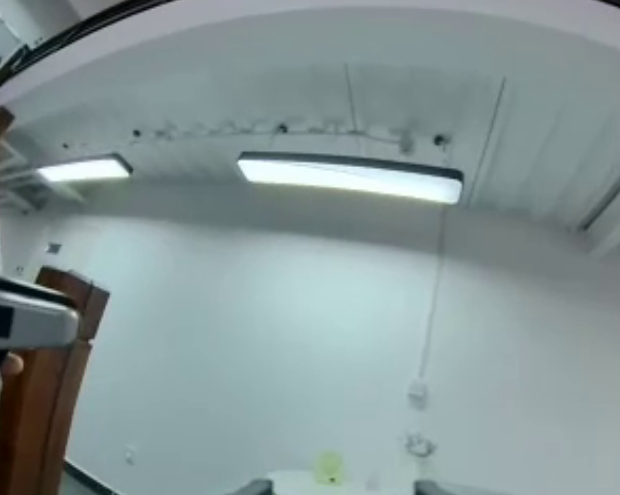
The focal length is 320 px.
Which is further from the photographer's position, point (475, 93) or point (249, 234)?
point (249, 234)

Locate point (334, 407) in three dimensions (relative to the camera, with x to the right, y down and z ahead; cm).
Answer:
(12.7, 90.8, 165.0)

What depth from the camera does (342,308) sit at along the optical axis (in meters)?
1.935

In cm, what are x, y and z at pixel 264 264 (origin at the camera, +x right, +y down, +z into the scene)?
(-31.7, 11.3, 223.7)

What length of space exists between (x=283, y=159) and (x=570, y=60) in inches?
52.50

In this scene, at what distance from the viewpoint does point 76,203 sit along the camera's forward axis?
3.332m

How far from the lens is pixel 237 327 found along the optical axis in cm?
205.6

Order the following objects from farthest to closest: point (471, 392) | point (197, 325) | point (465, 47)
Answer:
point (197, 325), point (471, 392), point (465, 47)

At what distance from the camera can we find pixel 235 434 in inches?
67.33

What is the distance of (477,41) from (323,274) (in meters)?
1.516

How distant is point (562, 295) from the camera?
5.301ft

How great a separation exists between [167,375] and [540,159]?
8.864ft

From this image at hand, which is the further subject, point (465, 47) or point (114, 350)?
point (114, 350)

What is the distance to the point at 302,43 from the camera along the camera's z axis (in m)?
1.243

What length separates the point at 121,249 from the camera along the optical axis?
273.7cm

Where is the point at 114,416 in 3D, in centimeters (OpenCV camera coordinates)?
(-149.7, 117.3, 198.3)

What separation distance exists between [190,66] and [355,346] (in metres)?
1.731

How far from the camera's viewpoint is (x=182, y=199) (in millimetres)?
2793

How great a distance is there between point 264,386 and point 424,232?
1438 mm

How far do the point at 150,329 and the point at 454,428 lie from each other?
219.1cm

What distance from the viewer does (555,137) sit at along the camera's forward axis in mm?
1363

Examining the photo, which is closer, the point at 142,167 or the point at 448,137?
the point at 448,137

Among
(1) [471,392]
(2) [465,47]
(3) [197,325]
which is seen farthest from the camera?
(3) [197,325]
